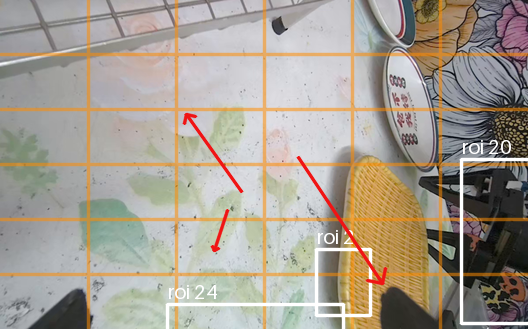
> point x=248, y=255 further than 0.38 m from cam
No
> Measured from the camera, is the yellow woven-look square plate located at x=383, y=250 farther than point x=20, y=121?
Yes
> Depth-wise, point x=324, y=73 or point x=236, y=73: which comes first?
point x=236, y=73
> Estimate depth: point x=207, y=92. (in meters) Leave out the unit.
0.239
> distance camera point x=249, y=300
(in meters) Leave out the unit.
0.244
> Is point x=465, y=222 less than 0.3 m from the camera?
No
